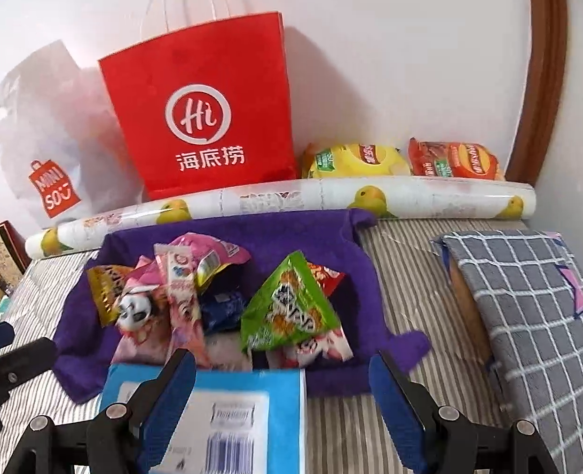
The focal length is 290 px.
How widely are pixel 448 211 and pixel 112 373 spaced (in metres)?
0.43

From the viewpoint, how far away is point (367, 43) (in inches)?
14.40

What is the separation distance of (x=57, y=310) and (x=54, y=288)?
0.06m

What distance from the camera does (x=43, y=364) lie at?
102mm

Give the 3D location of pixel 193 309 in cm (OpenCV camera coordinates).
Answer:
(-8.5, 6.1, 23.5)

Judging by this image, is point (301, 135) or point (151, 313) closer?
point (151, 313)

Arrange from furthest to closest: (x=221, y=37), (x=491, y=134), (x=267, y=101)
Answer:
(x=491, y=134), (x=267, y=101), (x=221, y=37)

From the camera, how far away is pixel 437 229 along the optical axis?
1.207ft

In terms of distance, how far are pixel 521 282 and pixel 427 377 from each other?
0.16 m

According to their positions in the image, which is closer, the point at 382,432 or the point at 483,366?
the point at 382,432

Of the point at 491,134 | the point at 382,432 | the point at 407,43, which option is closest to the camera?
the point at 382,432

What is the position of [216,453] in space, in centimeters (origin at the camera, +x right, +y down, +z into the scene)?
(-4.5, 12.8, 13.4)

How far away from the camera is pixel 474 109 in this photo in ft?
1.38

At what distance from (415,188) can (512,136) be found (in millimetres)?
343

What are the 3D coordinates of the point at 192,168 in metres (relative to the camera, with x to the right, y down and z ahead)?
(-0.136, -0.098, 0.381)

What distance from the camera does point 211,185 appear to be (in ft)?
1.30

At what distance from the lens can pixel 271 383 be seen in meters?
0.17

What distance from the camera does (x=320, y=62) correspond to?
38.9cm

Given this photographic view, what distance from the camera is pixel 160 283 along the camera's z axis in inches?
9.76

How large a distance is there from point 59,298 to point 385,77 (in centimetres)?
60.4

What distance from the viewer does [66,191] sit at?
0.34 m

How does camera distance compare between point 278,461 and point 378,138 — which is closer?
point 278,461

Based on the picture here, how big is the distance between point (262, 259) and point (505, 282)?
0.916ft
